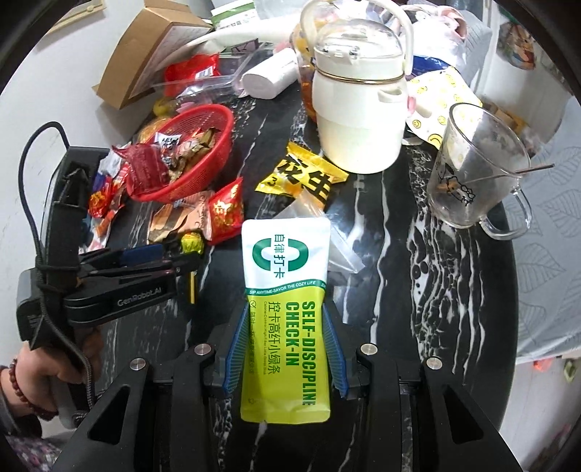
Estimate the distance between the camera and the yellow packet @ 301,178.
Approx. 214 millimetres.
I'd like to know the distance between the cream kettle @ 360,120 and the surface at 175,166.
Approx. 215 millimetres.
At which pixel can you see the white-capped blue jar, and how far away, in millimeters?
No white-capped blue jar in view.
